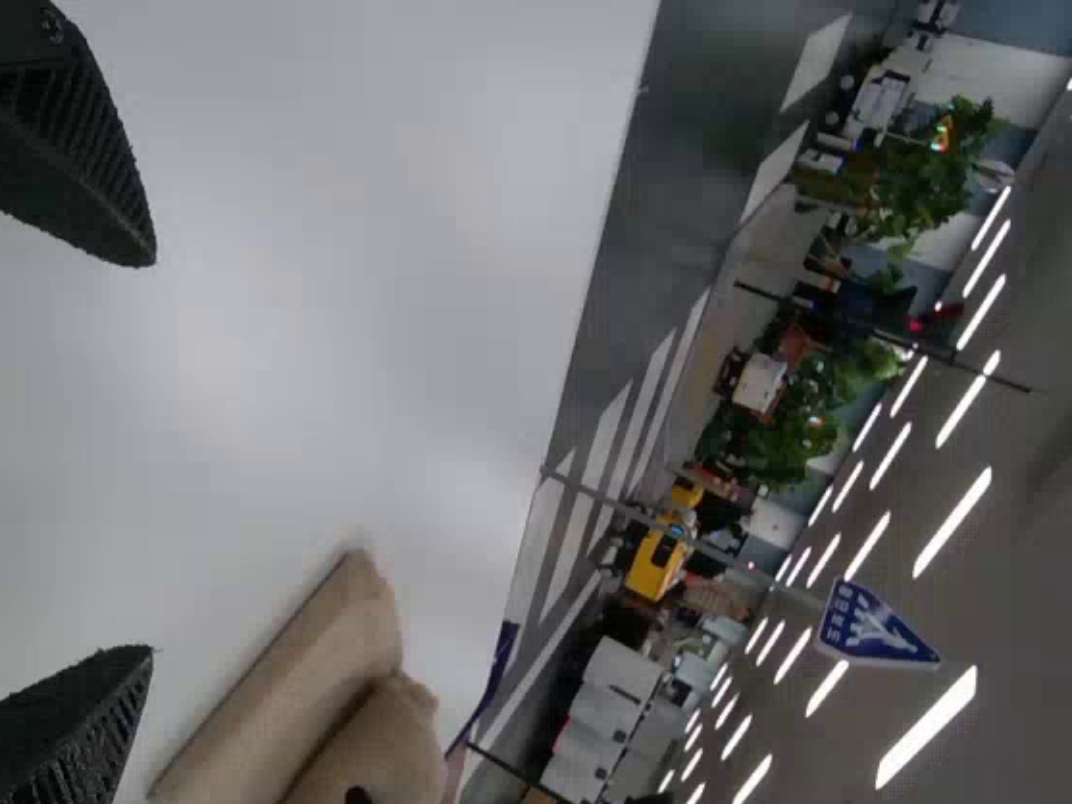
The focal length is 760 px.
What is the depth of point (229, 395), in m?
0.314
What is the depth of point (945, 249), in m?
8.931
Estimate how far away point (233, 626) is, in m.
0.398
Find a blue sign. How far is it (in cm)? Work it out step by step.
Position in the image: (861, 626)
Endpoints: (823, 613), (935, 650)
Apparent span = √((935 - 823)² + (650 - 613)²) = 118 px
Real span ≈ 50.0 cm
Distance from the camera = focal length × real span / apparent span = 760 × 50.0 / 118 = 322.0 cm
